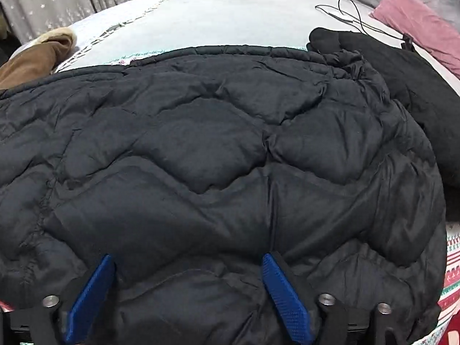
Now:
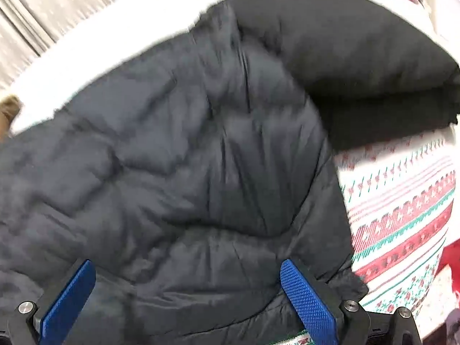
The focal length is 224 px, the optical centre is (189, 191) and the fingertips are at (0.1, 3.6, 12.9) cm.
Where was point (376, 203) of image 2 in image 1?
[453, 258]
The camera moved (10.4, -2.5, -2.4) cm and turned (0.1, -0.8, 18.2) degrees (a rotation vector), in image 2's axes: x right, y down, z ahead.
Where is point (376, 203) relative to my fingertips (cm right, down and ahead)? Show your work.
Same point in image 1: (453, 258)
Lens distortion: too large to triangulate
Estimated depth ~ 13.9 cm
Right of the camera ~ 15.9 cm
Down from the camera ~ 1.0 cm
Offset = (right, down, depth) - fingertips = (15.9, 1.0, 13.9) - (0.1, 3.6, 12.9) = (15.8, -2.6, 1.0) cm
Would the fingertips close on that exact spot? no
